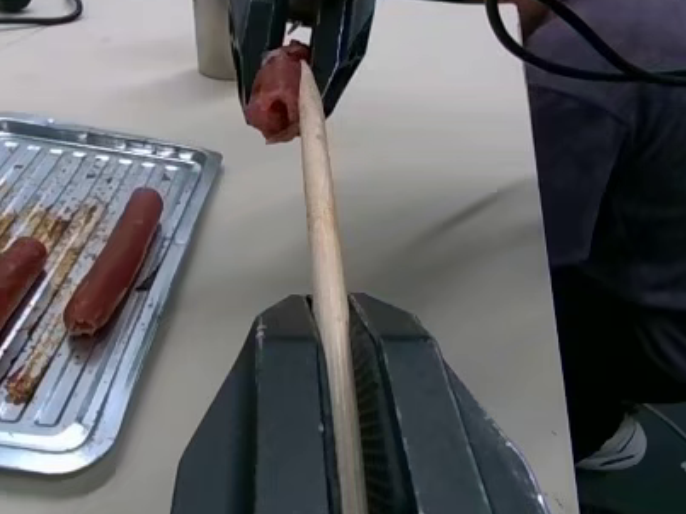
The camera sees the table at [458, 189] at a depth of 37.1 cm.
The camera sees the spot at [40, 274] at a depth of 26.1 cm.
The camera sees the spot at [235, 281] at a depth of 27.6 cm.
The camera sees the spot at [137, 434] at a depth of 20.2 cm.
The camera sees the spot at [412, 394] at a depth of 7.0 cm.
